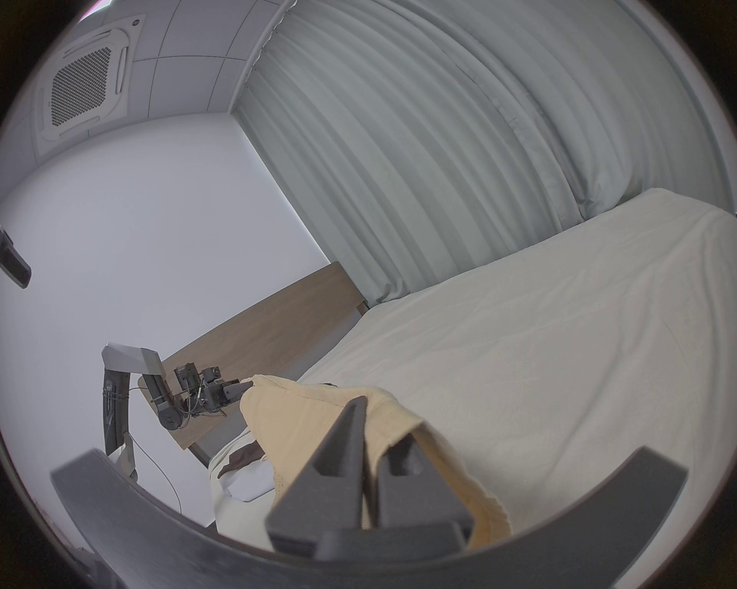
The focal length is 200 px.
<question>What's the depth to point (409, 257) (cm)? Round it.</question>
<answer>128 centimeters.</answer>
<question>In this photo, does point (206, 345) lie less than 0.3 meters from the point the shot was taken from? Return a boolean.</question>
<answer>False</answer>
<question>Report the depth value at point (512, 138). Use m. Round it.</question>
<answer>0.65 meters.</answer>
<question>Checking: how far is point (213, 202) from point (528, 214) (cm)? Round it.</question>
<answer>195 centimeters.</answer>
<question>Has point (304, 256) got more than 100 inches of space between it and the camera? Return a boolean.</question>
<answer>False</answer>
